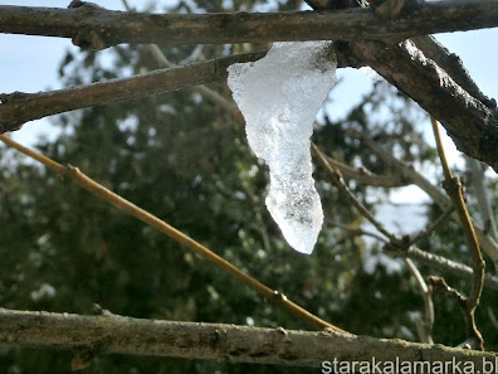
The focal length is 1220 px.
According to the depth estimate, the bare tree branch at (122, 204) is 19 in from the camera.
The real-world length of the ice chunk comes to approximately 3 in.
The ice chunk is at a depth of 17 in.
